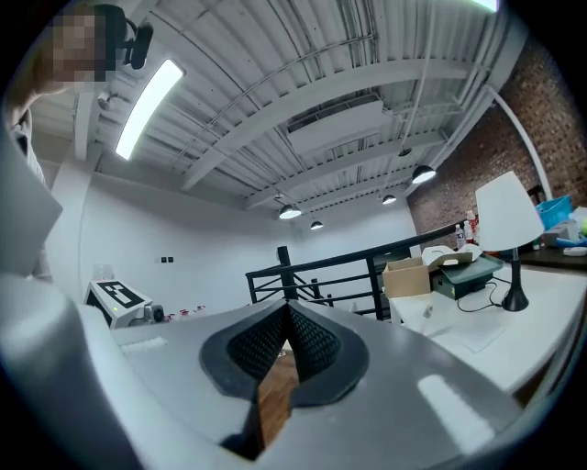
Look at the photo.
Q: Which sits closer to the camera, the surface at (179, 132) or the surface at (347, 244), in this frame?
A: surface at (179, 132)
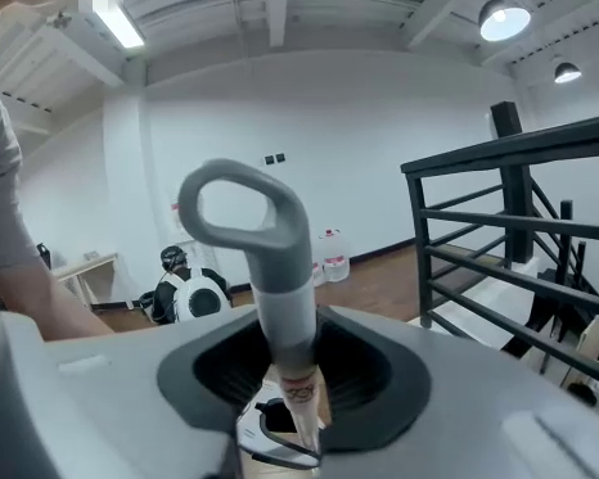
Q: Which sits closer to the camera, the surface at (414, 126) or the surface at (255, 46), in this frame?
A: surface at (255, 46)
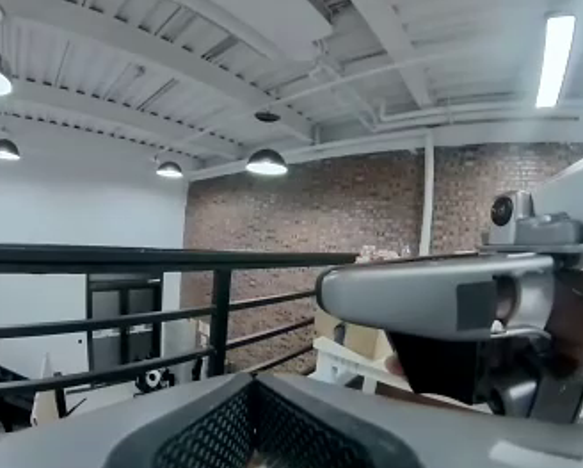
Q: Which sits closer to the camera, the surface at (327, 141) or the surface at (285, 105), in this frame?
A: surface at (285, 105)
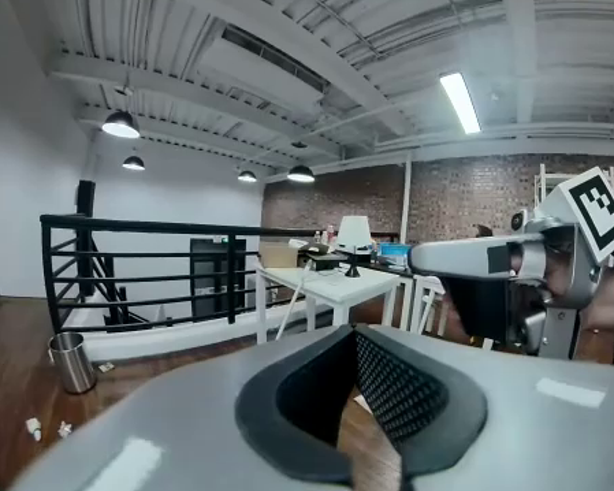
Q: Which sits closer to the camera, the surface at (283, 96) or the surface at (369, 203), in this frame?
A: surface at (283, 96)
